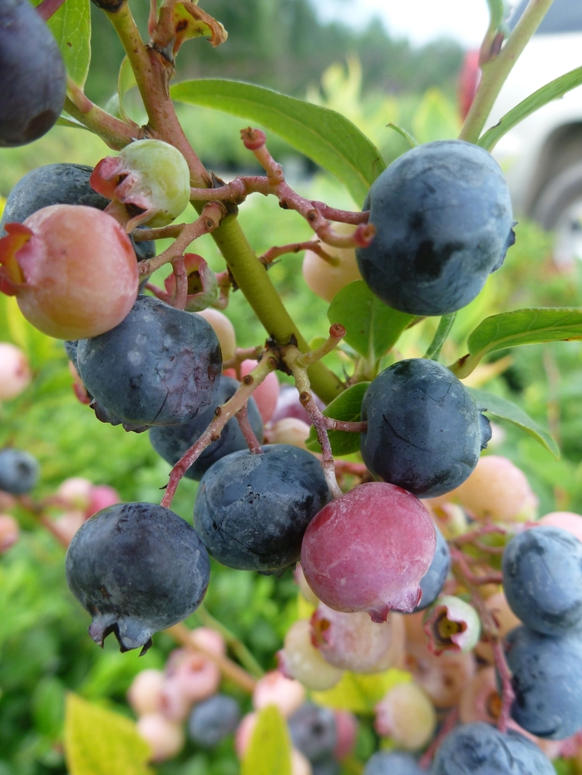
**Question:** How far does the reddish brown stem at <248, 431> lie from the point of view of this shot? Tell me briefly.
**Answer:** Maybe 7.8 centimetres.

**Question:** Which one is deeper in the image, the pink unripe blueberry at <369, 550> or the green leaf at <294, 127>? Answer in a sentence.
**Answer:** The green leaf is further away.

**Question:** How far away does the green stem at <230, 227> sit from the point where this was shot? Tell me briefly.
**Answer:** Roughly 7.6 centimetres.

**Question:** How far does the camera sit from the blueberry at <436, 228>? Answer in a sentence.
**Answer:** I'd say 6.3 centimetres.

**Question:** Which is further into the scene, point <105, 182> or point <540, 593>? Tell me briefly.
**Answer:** Point <540, 593>.

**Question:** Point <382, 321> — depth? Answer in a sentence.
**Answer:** It's 8.7 centimetres away.

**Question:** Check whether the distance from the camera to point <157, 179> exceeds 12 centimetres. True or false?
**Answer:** false

